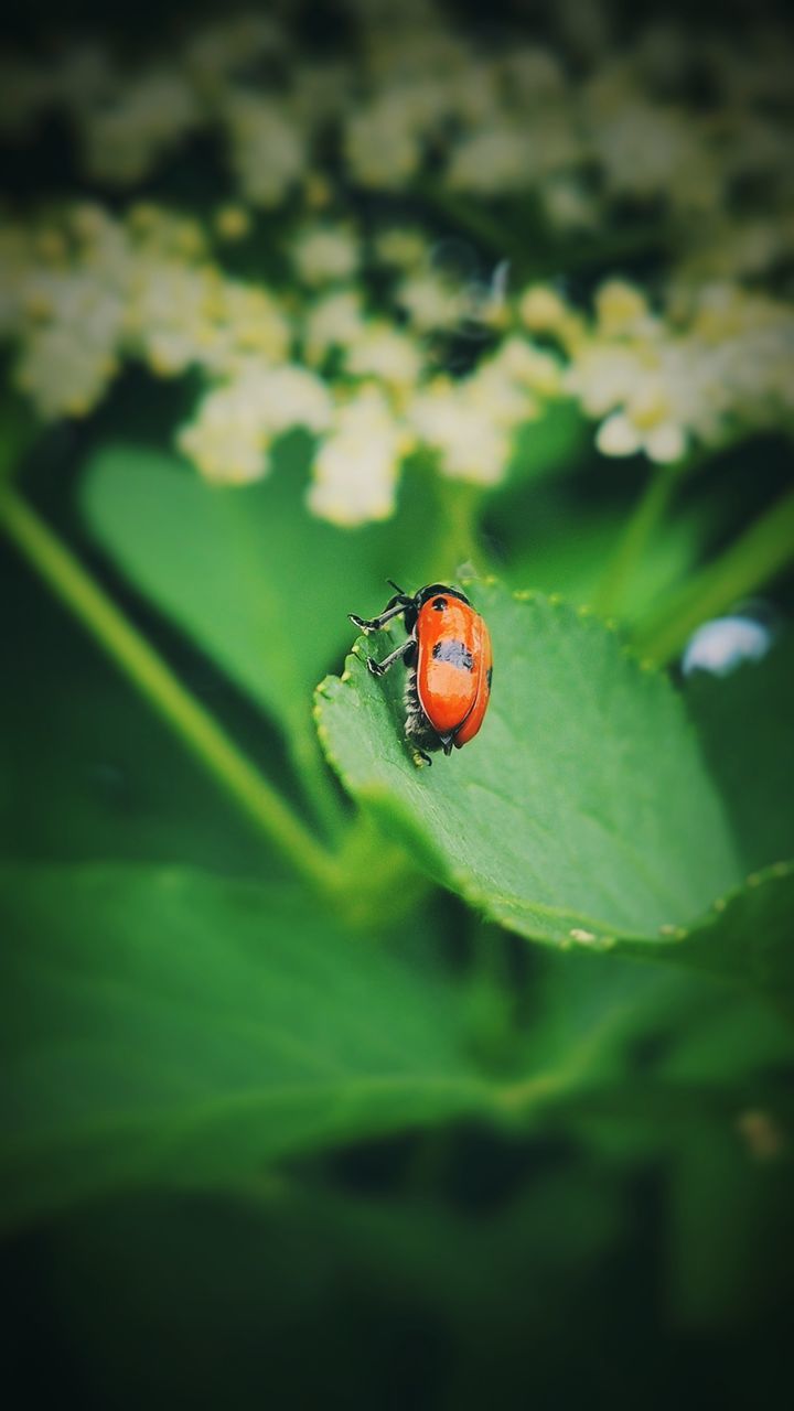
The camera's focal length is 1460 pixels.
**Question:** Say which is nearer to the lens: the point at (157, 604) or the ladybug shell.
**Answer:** the ladybug shell

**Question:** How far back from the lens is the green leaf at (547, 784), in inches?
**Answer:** 3.3 inches

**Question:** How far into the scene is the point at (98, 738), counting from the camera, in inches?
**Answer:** 4.9 inches

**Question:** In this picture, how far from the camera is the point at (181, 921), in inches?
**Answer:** 4.1 inches

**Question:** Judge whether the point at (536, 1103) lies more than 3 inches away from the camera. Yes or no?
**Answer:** yes

